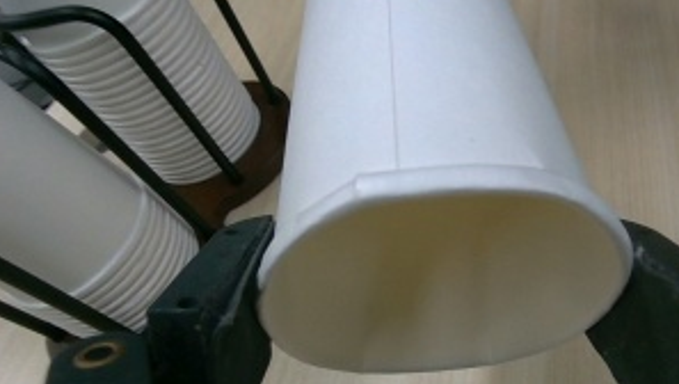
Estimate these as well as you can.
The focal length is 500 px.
From the viewpoint of this photo, pixel (318, 3) is 9.7 cm away.
The scene depth at pixel (156, 259) is 23.5 cm.
The scene depth at pixel (405, 26) is 7.7 cm.
The estimated depth of pixel (280, 314) from the camera is 7.8 cm.
A string stretched from pixel (357, 165) to pixel (280, 314) would measure 3.0 cm.
In this image, the depth of pixel (133, 115) is roughly 25.8 cm.
Taking depth into account, pixel (156, 259) and pixel (318, 3) are 17.3 cm apart.
